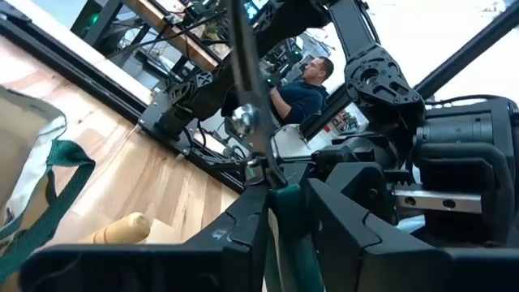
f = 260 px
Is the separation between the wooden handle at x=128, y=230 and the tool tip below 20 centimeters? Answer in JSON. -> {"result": true}
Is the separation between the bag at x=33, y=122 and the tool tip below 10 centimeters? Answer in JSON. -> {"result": false}
